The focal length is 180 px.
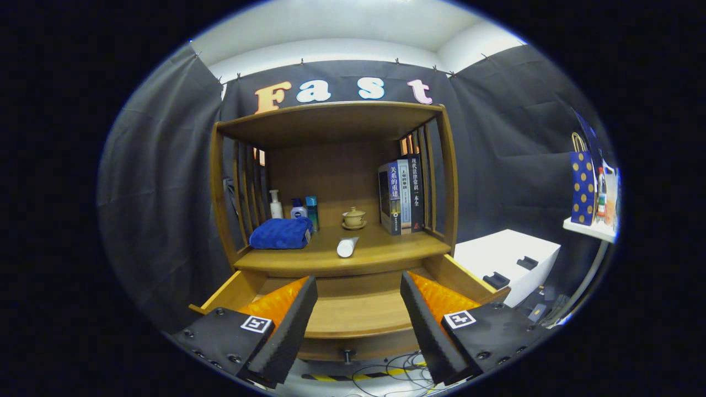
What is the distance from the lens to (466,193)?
41.72 inches

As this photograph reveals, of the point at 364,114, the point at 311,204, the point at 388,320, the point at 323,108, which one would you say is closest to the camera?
the point at 388,320

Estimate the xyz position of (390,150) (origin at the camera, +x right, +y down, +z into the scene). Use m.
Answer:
(0.131, -0.261, 0.706)

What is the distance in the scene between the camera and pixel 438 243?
0.42 meters

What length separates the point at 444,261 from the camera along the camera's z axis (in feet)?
1.25

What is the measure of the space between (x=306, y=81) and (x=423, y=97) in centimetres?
88.2

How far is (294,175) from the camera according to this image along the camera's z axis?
67.8 cm

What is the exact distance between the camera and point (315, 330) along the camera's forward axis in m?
0.27

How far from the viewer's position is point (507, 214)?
1016 millimetres

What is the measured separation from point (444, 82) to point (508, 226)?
1.43 metres

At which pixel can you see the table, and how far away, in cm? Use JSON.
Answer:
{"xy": [386, 255], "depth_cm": 39.8}

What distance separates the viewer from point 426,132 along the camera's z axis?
0.46m

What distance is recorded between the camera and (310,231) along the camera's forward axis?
0.58 meters

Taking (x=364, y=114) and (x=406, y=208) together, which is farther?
(x=406, y=208)

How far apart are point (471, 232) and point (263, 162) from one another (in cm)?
132.5

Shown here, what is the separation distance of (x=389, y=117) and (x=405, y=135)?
0.20 meters

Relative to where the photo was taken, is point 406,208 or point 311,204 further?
point 311,204

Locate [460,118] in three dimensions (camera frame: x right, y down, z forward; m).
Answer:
(0.749, -0.735, 1.014)
